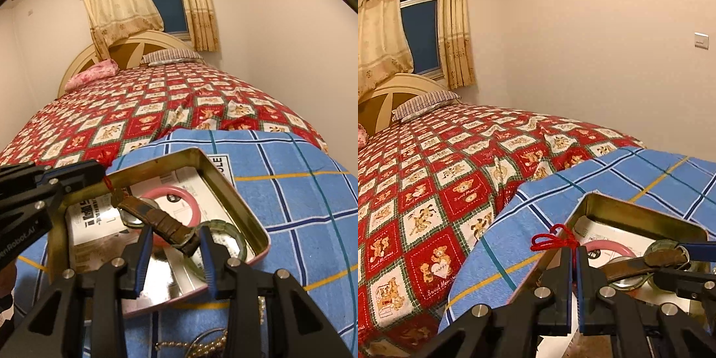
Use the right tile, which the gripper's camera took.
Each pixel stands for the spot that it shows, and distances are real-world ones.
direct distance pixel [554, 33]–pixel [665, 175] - 1.671 m
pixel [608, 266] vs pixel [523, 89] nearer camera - pixel [608, 266]
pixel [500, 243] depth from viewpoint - 0.224 m
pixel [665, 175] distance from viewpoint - 0.297 m
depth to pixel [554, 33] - 1.399 m
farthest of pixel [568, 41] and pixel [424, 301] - pixel [568, 41]
